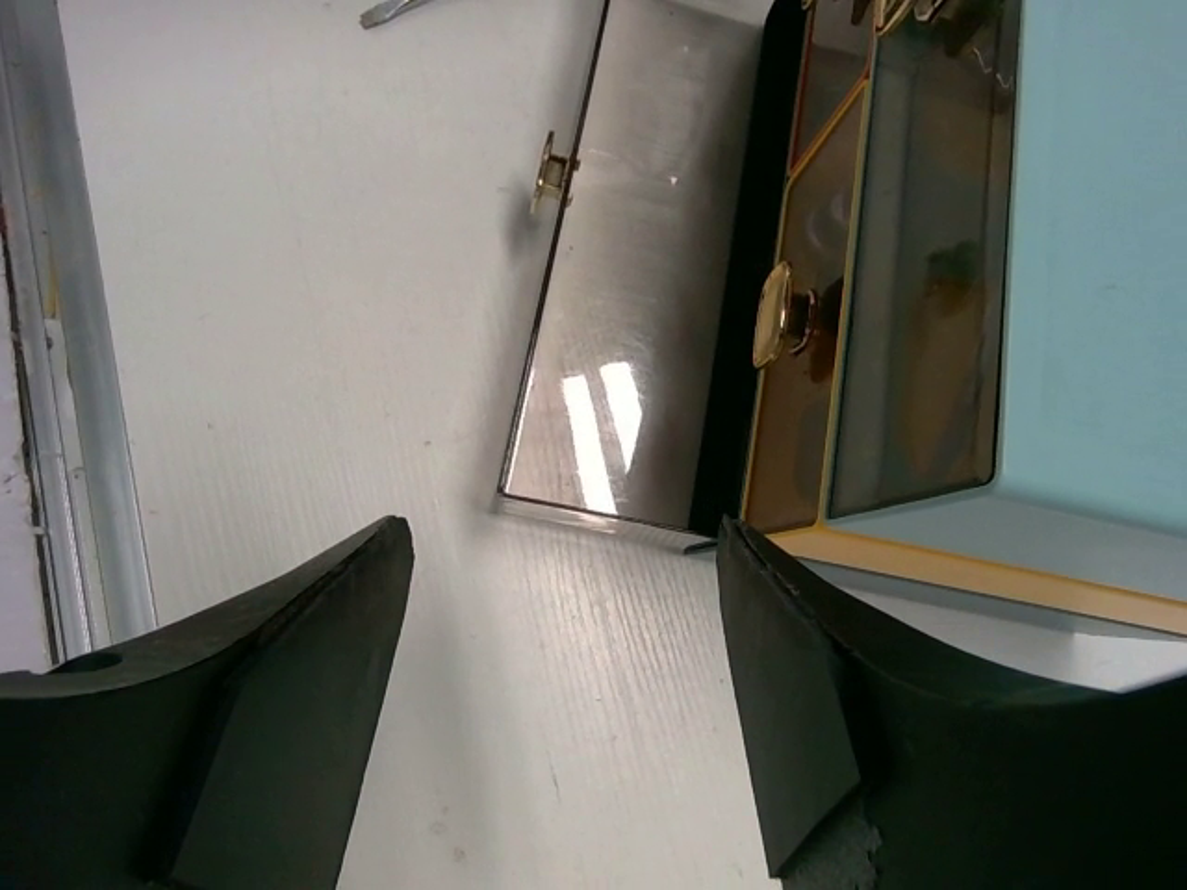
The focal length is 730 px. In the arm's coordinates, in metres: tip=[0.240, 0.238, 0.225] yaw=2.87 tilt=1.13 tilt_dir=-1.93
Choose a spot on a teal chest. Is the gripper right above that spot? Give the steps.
Teal chest: pixel (1095, 243)
Spot straight below the gripper: (503, 590)
Gap right in the image ~ 0.117 m
Gap up in the image ~ 0.067 m
Image right, in the arm's axes = (cos(yaw), sin(yaw)) = (cos(2.87), sin(2.87)) = (-0.963, 0.268)
Image up, in the arm's axes = (-sin(yaw), cos(yaw)) = (-0.268, -0.963)
Move = gap right * image right + gap up * image up = 0.117 * (-0.963, 0.268) + 0.067 * (-0.268, -0.963) = (-0.131, -0.033) m
New position = tip + move = (0.240, 0.238) + (-0.131, -0.033) = (0.109, 0.205) m
Length of the move = sqrt((-0.131)**2 + (-0.033)**2) = 0.135 m
Lined up (within 0.02 m)? 0.135 >= 0.02, so no
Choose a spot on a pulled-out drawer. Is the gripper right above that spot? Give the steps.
Pulled-out drawer: pixel (612, 279)
Spot straight below the gripper: (503, 590)
Gap right in the image ~ 0.053 m
Gap up in the image ~ 0.166 m
Image right, in the arm's axes = (cos(yaw), sin(yaw)) = (cos(2.87), sin(2.87)) = (-0.963, 0.268)
Image up, in the arm's axes = (-sin(yaw), cos(yaw)) = (-0.268, -0.963)
Move = gap right * image right + gap up * image up = 0.053 * (-0.963, 0.268) + 0.166 * (-0.268, -0.963) = (-0.096, -0.146) m
New position = tip + move = (0.240, 0.238) + (-0.096, -0.146) = (0.144, 0.092) m
Length of the move = sqrt((-0.096)**2 + (-0.146)**2) = 0.175 m
Lined up (within 0.02 m)? 0.175 >= 0.02, so no
